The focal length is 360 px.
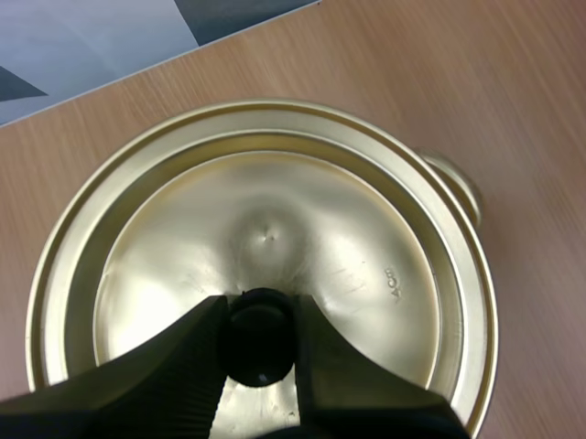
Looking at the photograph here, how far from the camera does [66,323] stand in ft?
0.417

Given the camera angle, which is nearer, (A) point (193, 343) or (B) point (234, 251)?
(A) point (193, 343)

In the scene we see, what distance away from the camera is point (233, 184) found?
0.466 ft

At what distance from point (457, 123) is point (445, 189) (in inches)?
5.85

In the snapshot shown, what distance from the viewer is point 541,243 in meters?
0.242

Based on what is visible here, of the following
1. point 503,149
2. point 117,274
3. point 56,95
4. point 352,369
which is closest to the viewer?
point 352,369

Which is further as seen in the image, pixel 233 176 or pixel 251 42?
pixel 251 42

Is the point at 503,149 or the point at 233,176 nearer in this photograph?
the point at 233,176

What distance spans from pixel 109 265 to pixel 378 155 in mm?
113

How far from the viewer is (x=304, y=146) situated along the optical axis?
5.45 inches

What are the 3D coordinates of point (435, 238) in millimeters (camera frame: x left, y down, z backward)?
(-51, 7, -133)

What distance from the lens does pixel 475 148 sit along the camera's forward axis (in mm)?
252

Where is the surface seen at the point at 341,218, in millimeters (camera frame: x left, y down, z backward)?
(-16, 0, -142)

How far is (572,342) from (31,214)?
0.379 meters

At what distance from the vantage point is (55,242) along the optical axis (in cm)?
12.8

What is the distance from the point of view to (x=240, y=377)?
0.115 meters

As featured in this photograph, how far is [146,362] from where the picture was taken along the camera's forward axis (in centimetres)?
7.6

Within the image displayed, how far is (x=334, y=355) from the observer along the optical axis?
78 mm

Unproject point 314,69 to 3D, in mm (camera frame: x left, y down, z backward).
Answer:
(-11, -110, -261)

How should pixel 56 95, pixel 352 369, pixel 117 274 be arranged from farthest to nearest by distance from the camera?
pixel 56 95 → pixel 117 274 → pixel 352 369

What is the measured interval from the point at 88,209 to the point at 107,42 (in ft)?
0.633

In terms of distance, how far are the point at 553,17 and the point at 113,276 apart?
0.340 meters

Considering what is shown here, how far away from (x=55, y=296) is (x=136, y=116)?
16.8 centimetres
